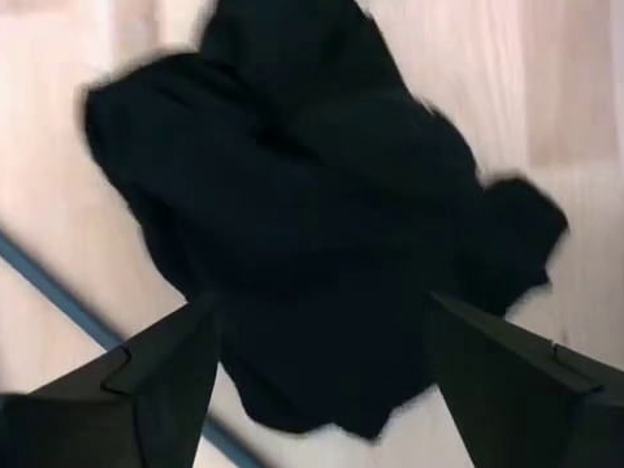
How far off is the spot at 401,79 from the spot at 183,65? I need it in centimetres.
9.6

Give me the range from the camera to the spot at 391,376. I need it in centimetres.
18.0

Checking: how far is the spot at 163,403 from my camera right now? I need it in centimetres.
6.6

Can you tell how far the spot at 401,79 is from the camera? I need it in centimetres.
19.3

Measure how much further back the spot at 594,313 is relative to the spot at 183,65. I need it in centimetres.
6.0

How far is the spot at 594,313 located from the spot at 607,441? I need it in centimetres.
20.7

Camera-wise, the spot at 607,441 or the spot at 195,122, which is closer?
spot at 607,441

